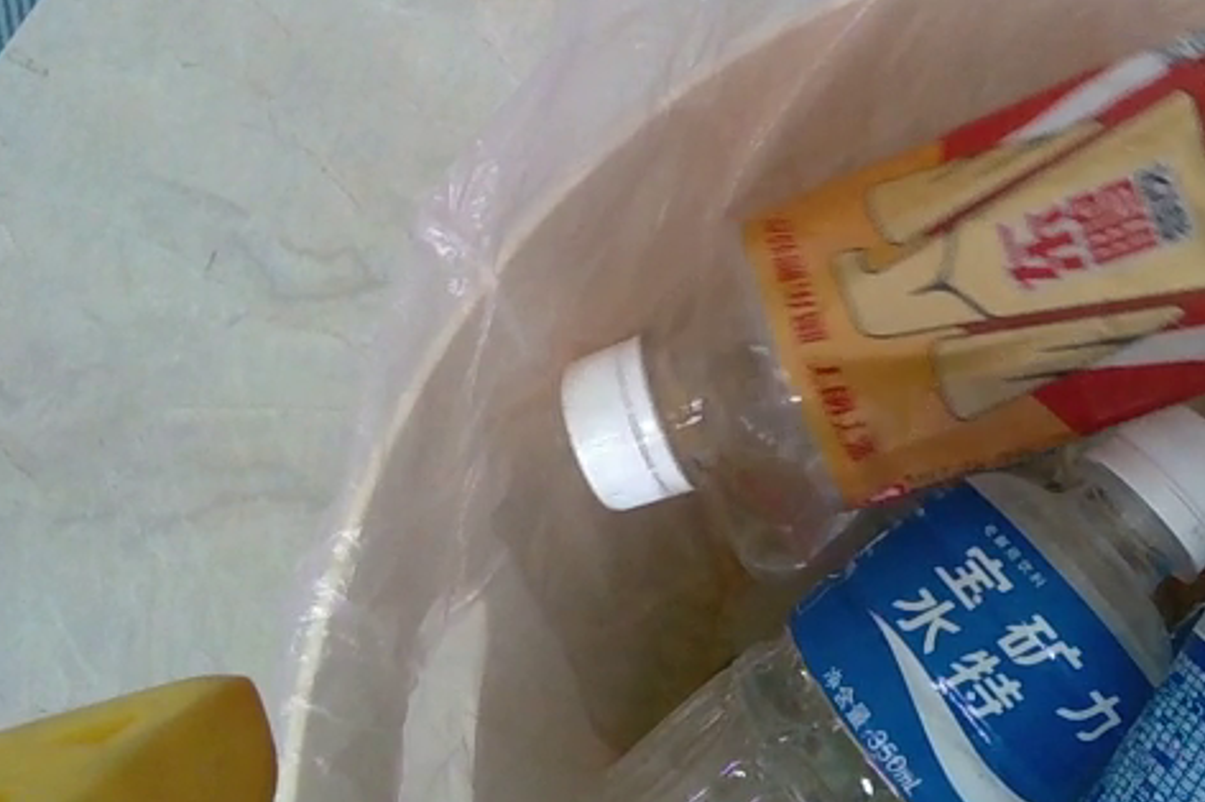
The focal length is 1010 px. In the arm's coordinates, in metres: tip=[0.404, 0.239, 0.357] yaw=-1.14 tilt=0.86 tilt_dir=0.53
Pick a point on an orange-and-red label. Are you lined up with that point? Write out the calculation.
Orange-and-red label: at (968, 333)
Where the gripper would land if it went straight down: (823, 745)
Error right in the picture ≈ 0.027 m
Error up in the picture ≈ 0.059 m
Picture right, in the arm's axes = (cos(yaw), sin(yaw)) = (cos(-1.14), sin(-1.14)) = (0.418, -0.909)
Picture up, in the arm's axes = (-sin(yaw), cos(yaw)) = (0.909, 0.418)
Move = error right * picture right + error up * picture up = 0.027 * (0.418, -0.909) + 0.059 * (0.909, 0.418) = (0.065, 0.000) m
Target = tip + move = (0.404, 0.239) + (0.065, 0.000) = (0.469, 0.239) m
Distance to move = sqrt(0.065^2 + 0.000^2) = 0.065 m
Lined up (within 0.02 m)? 0.065 >= 0.02, so no
